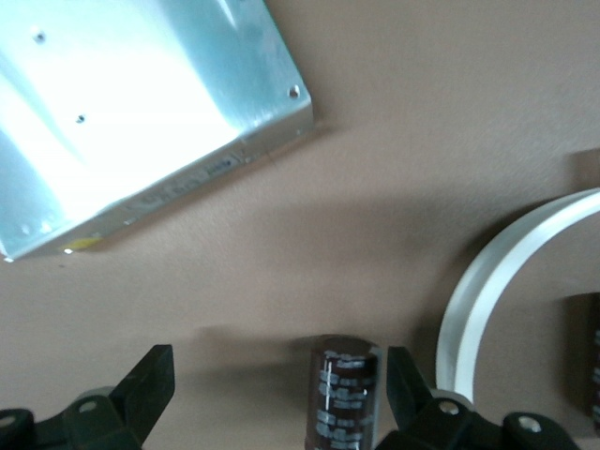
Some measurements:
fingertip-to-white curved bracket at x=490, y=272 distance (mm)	98
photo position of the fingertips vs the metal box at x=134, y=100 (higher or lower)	lower
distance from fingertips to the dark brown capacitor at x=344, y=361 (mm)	39
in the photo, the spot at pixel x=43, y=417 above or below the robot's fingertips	below
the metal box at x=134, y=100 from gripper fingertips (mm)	125
